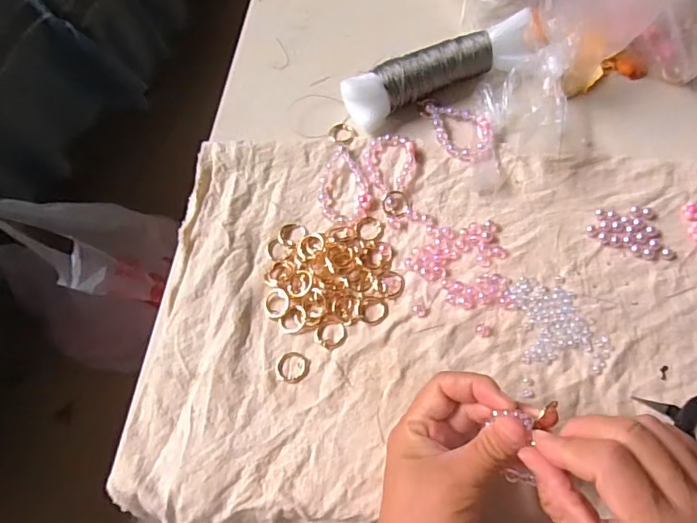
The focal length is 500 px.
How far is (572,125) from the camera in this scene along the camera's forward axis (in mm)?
429

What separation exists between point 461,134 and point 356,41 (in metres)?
0.15

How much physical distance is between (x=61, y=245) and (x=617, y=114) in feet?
2.60

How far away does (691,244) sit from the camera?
368 mm

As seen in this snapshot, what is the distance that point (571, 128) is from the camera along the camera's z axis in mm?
429

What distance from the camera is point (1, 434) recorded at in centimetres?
89.7

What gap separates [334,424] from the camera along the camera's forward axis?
36.5 cm

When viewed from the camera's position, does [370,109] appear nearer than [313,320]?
No

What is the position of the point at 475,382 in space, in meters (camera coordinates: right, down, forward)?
(0.077, 0.071, 0.285)

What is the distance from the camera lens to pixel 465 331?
37.3 cm

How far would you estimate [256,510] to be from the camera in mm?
356

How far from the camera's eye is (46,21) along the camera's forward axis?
0.87m

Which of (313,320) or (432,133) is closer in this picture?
(313,320)

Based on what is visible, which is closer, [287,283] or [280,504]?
[280,504]

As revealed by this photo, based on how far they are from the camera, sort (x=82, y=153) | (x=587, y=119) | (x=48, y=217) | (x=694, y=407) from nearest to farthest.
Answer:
(x=694, y=407)
(x=587, y=119)
(x=48, y=217)
(x=82, y=153)

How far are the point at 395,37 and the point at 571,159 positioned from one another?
0.22m

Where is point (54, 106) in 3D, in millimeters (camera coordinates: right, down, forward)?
(-464, -249, 920)

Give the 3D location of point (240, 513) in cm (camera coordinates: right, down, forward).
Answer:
(-7.2, 17.6, 36.0)

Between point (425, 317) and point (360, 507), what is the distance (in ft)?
0.47

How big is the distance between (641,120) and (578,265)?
162 millimetres

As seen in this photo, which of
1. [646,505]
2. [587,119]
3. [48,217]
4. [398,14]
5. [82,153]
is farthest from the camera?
[82,153]

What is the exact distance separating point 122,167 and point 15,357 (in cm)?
37.7

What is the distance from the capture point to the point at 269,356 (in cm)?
39.2
